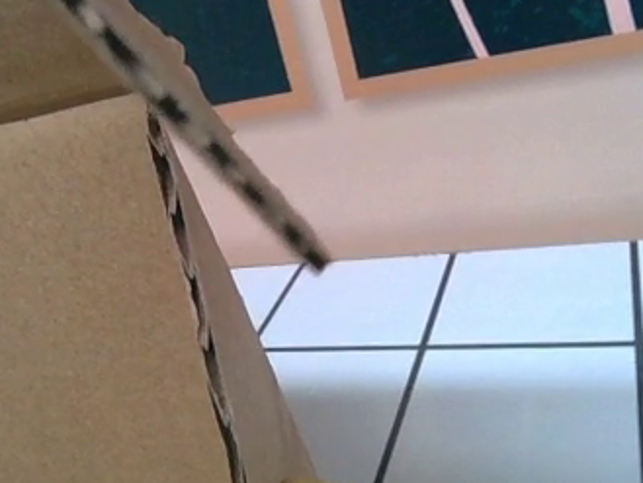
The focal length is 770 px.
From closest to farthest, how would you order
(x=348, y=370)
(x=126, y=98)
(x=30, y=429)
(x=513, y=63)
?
1. (x=126, y=98)
2. (x=30, y=429)
3. (x=348, y=370)
4. (x=513, y=63)

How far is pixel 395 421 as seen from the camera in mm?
351

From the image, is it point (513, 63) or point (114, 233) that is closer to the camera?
point (114, 233)

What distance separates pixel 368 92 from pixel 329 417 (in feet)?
0.654

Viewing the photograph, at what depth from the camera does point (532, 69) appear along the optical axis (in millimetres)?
432

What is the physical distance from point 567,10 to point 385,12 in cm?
9.6

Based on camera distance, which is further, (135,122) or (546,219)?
(546,219)

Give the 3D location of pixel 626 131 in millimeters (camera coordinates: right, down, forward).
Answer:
(164, -59, 432)

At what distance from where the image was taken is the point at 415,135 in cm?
46.8

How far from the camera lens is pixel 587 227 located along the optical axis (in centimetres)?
46.1

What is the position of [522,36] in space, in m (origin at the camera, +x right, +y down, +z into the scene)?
(0.107, -0.110, 0.425)

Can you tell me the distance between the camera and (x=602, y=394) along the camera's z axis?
337mm

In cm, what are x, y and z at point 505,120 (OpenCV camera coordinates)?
(10.3, -6.9, 44.8)

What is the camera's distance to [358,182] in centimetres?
49.3

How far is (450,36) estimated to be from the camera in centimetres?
43.6

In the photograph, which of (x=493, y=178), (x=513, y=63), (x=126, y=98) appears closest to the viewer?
(x=126, y=98)

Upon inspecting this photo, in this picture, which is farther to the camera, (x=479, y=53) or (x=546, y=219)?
(x=546, y=219)

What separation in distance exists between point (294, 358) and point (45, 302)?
0.304 meters

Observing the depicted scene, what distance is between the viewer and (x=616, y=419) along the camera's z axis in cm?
32.2

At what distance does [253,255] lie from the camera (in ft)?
1.757

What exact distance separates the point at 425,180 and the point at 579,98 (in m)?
0.099

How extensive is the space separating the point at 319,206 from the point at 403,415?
0.189 metres

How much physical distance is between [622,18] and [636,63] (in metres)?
0.025
